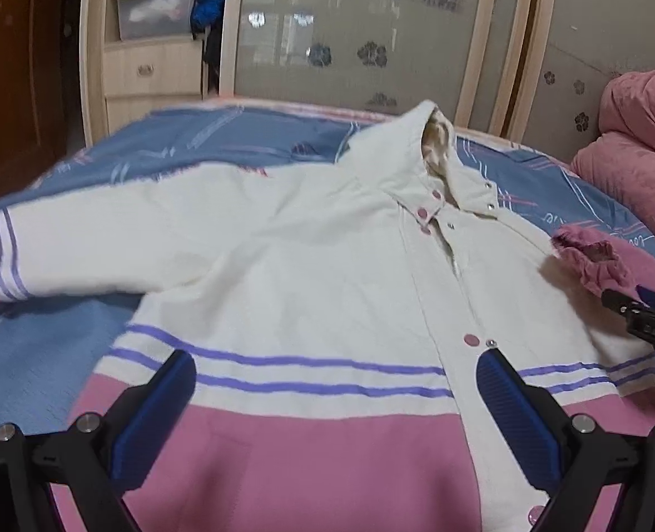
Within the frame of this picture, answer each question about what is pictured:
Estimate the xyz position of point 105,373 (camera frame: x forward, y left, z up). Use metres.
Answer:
(0.168, 0.134, -0.066)

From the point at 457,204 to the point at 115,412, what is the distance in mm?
456

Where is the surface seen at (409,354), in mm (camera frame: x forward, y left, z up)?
(244, -61, -66)

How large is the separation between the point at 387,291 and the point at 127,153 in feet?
1.65

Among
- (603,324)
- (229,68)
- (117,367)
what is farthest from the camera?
(229,68)

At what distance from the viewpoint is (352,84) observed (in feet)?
3.14

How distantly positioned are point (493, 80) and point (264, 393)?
3.857 feet

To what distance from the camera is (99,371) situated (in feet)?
0.55

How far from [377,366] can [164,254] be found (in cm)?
18.2

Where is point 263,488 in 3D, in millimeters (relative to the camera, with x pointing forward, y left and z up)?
(145, 33, -113)

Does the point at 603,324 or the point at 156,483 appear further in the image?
the point at 603,324

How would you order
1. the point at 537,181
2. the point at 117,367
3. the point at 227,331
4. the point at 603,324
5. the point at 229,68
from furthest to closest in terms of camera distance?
the point at 229,68
the point at 537,181
the point at 603,324
the point at 227,331
the point at 117,367

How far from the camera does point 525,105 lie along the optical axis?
3.091 ft

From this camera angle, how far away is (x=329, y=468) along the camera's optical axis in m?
0.16

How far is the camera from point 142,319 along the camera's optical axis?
202 millimetres

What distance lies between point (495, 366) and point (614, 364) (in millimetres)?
280

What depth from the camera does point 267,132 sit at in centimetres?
64.0

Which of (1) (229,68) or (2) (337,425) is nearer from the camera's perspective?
(2) (337,425)

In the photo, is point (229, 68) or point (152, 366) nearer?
point (152, 366)

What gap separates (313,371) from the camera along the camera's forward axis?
0.21m

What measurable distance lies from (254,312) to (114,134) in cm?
67.4

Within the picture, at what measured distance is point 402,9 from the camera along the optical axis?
0.80 metres

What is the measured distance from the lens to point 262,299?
0.26 metres
